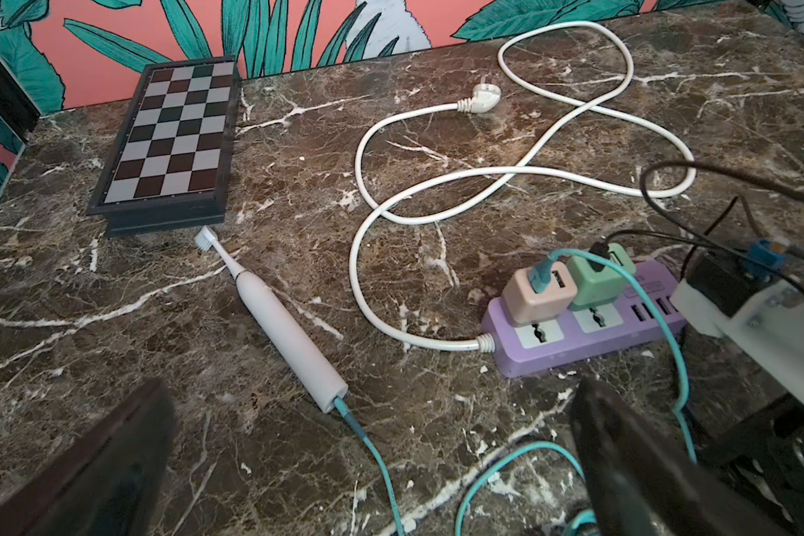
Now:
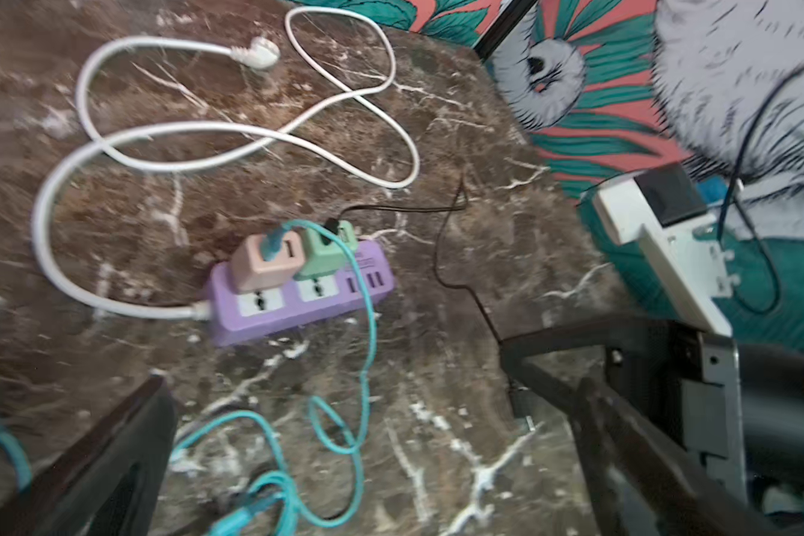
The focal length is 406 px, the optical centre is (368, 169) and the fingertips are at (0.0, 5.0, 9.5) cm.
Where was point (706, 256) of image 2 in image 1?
out of view
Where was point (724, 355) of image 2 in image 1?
out of view
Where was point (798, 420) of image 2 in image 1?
out of view
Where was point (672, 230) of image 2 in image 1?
out of view
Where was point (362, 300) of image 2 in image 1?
[657, 329]
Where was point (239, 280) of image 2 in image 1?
[515, 313]
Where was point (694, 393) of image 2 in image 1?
out of view
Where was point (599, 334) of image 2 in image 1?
out of view
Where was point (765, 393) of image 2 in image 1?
out of view
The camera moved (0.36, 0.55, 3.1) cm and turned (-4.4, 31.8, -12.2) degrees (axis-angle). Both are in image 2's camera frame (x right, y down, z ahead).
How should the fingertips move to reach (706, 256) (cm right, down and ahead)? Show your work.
Same point in image 1: out of view, so can't triangulate
Depth by eye: about 22.1 cm
Right of the camera: about 18.5 cm
Down from the camera: about 4.5 cm
Offset = (right, down, depth) - fingertips = (18.5, 4.5, 22.1) - (0.0, 5.0, 9.5) = (18.5, -0.5, 12.6) cm
Would closing now pinch that exact spot? no
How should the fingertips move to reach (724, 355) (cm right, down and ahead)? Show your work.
Same point in image 1: out of view, so can't triangulate
Depth by eye: about 17.6 cm
Right of the camera: about 15.5 cm
Down from the camera: about 7.6 cm
Offset = (right, down, depth) - fingertips = (15.5, 7.6, 17.6) - (0.0, 5.0, 9.5) = (15.5, 2.6, 8.1) cm
Would closing now pinch that exact spot? no
